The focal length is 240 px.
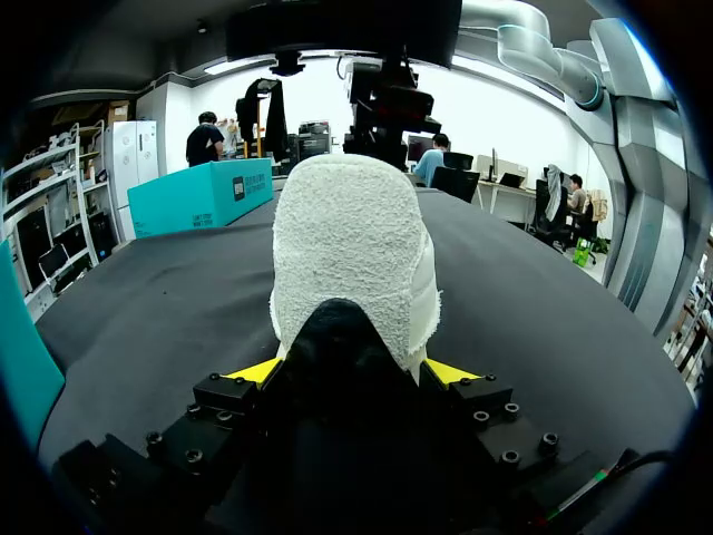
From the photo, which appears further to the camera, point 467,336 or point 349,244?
point 467,336

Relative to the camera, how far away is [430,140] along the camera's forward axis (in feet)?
8.634

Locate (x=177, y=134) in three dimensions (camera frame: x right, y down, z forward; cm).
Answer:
(-260.9, -205.3, 227.1)

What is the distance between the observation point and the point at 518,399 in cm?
10.1

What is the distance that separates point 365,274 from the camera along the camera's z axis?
8.1 centimetres

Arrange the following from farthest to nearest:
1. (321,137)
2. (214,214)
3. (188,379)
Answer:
(321,137)
(214,214)
(188,379)

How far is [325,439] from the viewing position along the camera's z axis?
0.086 m

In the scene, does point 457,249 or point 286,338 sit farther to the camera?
point 457,249

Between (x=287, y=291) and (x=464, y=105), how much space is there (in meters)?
3.718

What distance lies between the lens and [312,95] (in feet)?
7.965

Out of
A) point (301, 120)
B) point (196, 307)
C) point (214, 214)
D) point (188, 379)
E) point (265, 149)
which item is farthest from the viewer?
point (301, 120)

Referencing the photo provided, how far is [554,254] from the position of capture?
31.4 centimetres

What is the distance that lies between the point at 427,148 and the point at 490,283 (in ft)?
10.046

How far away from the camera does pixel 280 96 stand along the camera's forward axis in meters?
1.791

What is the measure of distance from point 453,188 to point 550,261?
6.258 feet

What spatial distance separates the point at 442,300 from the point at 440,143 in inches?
102.53

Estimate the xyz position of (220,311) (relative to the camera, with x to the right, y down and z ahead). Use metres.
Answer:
(-0.118, 0.033, 0.181)

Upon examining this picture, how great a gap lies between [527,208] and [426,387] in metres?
4.256

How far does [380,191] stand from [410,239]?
0.020 meters

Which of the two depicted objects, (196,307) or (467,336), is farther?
(196,307)

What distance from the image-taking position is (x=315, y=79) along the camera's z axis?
2.324 m

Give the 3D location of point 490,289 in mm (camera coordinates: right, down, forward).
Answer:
(143, 17, 217)

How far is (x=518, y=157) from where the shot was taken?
2.701 metres
